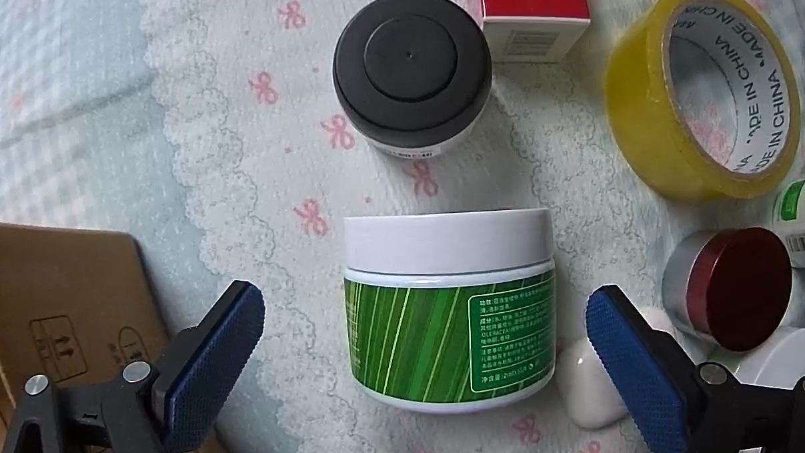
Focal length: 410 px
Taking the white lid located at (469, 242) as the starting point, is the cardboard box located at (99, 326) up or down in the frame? down
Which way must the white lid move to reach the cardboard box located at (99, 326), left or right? left
